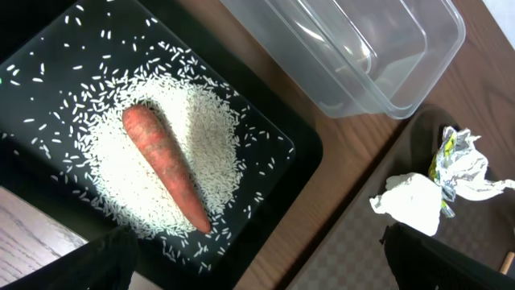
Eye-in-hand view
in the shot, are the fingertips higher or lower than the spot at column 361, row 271 Higher
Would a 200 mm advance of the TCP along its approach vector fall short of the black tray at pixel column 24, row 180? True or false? False
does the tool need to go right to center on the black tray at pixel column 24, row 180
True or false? False
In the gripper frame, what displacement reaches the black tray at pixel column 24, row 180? Left: 180 mm, down: 39 mm, forward: 96 mm
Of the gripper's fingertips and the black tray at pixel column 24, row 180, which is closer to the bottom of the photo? The gripper's fingertips
